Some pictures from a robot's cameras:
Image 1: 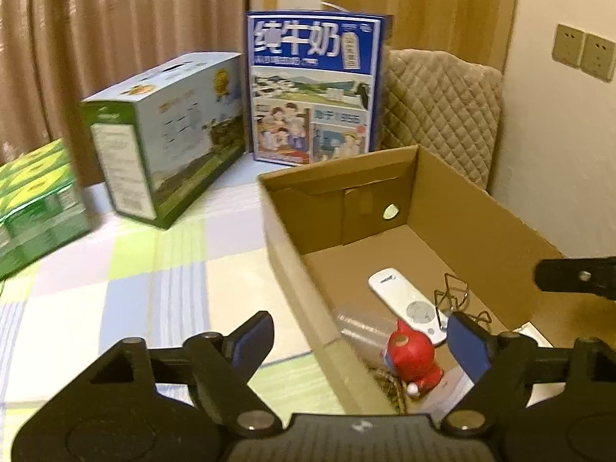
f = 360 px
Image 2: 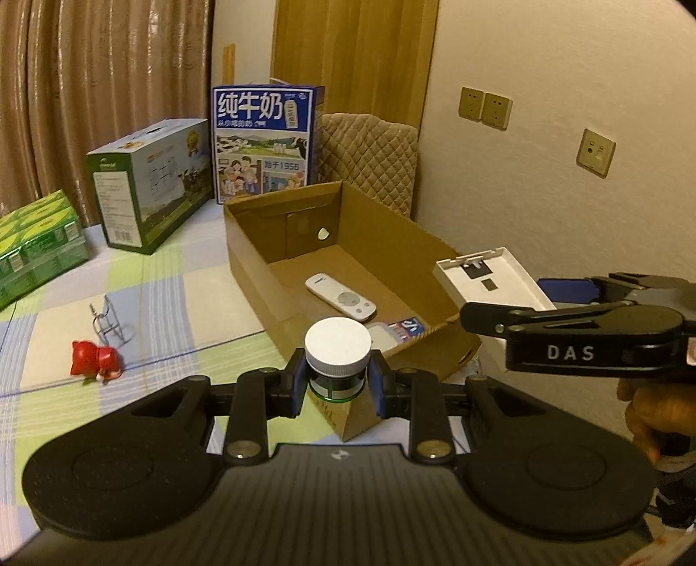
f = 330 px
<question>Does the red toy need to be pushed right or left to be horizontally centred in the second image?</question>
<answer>right</answer>
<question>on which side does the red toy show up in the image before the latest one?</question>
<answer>right</answer>
